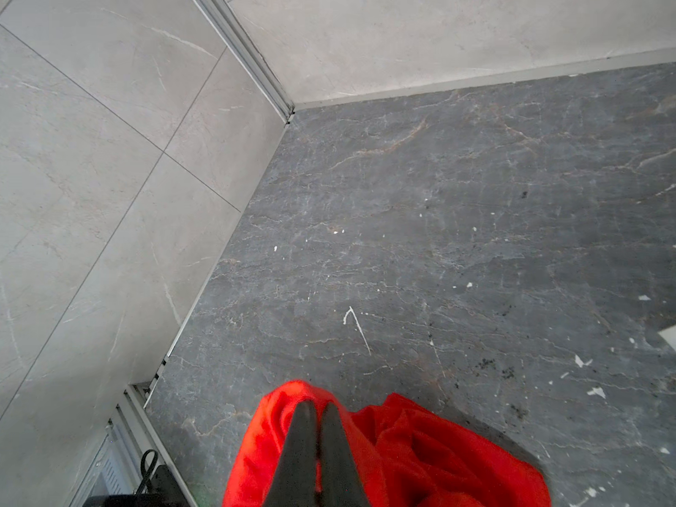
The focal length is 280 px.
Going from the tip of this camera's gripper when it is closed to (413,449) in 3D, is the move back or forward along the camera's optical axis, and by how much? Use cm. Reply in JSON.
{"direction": "forward", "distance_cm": 18.9}

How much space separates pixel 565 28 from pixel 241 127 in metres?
0.59

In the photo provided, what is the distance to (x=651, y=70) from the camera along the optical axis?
35.1cm

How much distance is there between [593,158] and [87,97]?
2.382ft

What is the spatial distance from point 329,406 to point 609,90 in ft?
1.57

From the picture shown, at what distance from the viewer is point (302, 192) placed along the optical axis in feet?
1.83

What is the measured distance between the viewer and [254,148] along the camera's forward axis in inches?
27.86

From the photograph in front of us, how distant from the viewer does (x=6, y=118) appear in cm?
37.9

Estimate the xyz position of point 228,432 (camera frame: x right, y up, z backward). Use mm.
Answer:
(-167, -254, -419)

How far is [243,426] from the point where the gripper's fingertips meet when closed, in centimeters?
39.3

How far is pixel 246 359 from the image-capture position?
18.07 inches

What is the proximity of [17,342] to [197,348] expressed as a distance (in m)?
0.28

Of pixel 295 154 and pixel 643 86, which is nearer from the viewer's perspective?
pixel 643 86

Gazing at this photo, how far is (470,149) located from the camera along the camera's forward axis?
1.375ft

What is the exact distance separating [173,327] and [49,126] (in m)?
0.42

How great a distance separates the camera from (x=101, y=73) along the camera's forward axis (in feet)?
1.48

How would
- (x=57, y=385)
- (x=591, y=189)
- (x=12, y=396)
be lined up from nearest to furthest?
(x=591, y=189), (x=12, y=396), (x=57, y=385)

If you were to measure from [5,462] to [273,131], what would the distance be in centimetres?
82.4

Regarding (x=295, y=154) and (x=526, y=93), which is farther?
(x=295, y=154)

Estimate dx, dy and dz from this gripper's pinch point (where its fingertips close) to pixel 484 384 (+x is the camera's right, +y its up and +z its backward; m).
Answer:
(0.156, -0.074, -0.209)

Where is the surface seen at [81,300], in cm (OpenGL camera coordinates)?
(-47.8, -8.2, -49.3)

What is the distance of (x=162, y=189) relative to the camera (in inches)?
22.13

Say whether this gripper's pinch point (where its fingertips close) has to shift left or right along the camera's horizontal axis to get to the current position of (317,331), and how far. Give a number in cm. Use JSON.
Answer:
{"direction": "left", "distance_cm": 2.4}

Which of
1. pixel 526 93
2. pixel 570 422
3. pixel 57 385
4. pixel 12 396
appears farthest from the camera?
pixel 57 385

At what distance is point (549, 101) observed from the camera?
39.2 cm

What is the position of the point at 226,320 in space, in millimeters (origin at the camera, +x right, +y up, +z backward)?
(-210, -118, -517)

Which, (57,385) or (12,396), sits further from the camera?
(57,385)
